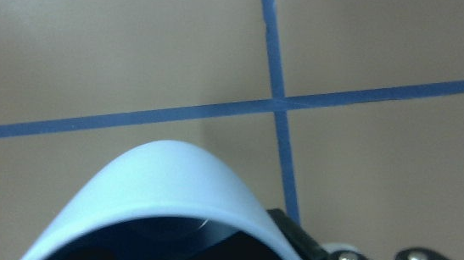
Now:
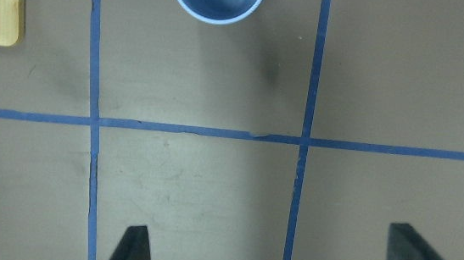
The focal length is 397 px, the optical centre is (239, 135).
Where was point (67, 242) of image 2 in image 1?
out of view
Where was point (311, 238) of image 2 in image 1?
out of view
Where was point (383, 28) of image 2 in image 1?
[373, 231]
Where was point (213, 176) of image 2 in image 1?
out of view
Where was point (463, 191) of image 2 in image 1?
out of view
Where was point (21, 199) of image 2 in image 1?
out of view
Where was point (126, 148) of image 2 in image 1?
out of view
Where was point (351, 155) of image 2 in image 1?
out of view
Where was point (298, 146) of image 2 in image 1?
out of view
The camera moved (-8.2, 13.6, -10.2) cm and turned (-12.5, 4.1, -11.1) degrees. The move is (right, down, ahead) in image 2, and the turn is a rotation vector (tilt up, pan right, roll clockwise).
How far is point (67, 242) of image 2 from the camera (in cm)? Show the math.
In image 1: out of view, so can't triangulate
Estimated depth ≈ 47.9 cm
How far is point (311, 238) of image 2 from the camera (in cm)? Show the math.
In image 1: out of view, so can't triangulate
Estimated depth ≈ 48.1 cm
